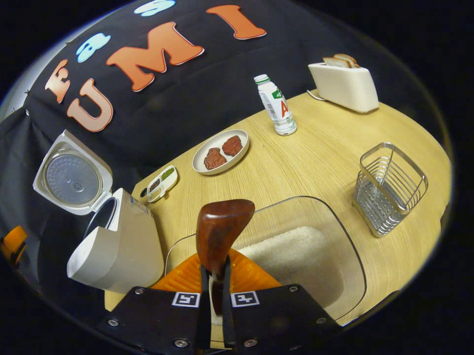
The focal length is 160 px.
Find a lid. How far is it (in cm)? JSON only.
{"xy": [80, 189], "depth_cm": 35.3}
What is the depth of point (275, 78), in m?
0.503
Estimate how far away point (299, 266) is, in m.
0.162
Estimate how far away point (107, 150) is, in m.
0.729
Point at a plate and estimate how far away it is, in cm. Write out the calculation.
Pixel: (216, 142)
Opposite edges: (193, 169), (248, 136)
Size in the image = √((248 - 193)² + (169 - 136)²) = 64 px
Actual size ≈ 20.6 cm
Depth = focal length · actual size / size in the image = 160 · 20.6 / 64 = 51.5 cm
